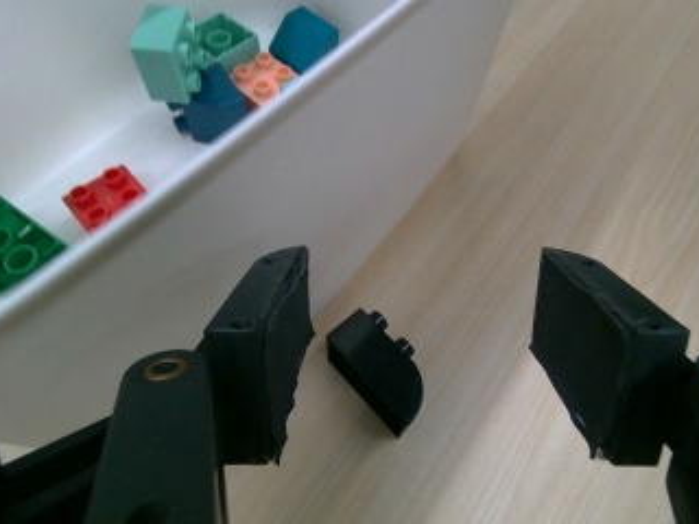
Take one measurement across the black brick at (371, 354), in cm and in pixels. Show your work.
True size ≈ 4.5 cm
Edge pixels: (343, 323), (419, 408)
Apparent size = √((419 - 343)² + (408 - 323)²) = 114 px
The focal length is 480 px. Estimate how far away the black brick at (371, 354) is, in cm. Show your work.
Distance = focal length × true size / apparent size = 480 × 4.5 / 114 = 18.9 cm
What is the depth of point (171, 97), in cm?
23.3
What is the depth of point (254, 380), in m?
0.078
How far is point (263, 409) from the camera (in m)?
0.079
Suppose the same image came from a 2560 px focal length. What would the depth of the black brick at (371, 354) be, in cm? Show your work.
Distance = focal length × true size / apparent size = 2560 × 4.5 / 114 = 101.1 cm
